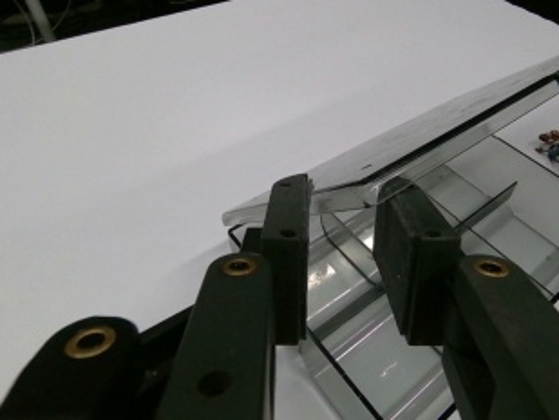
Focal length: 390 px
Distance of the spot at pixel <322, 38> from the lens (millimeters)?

419

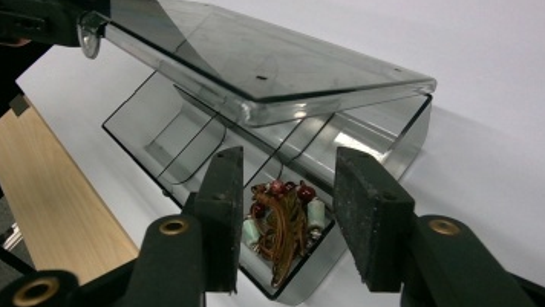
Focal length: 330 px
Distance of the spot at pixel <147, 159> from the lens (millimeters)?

265

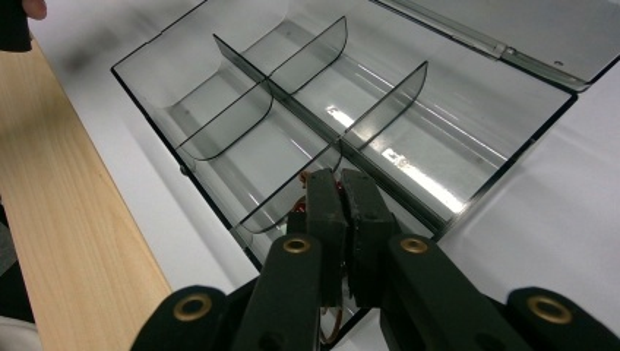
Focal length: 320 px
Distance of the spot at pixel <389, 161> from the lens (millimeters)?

163

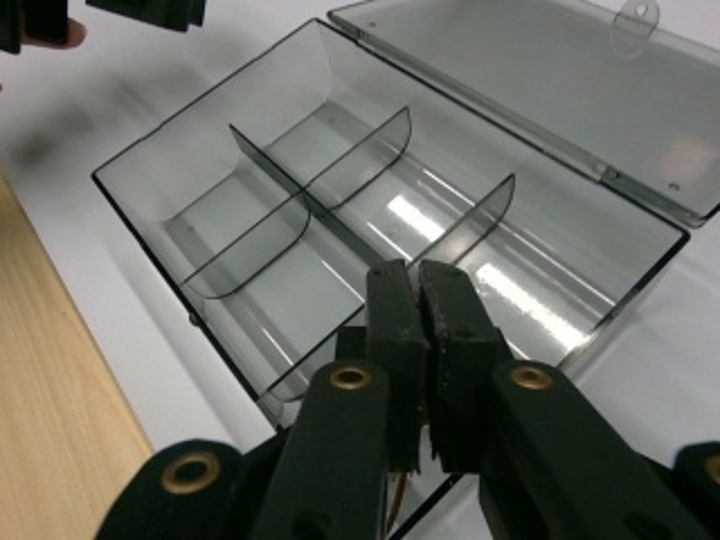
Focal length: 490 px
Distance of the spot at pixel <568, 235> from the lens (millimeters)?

193

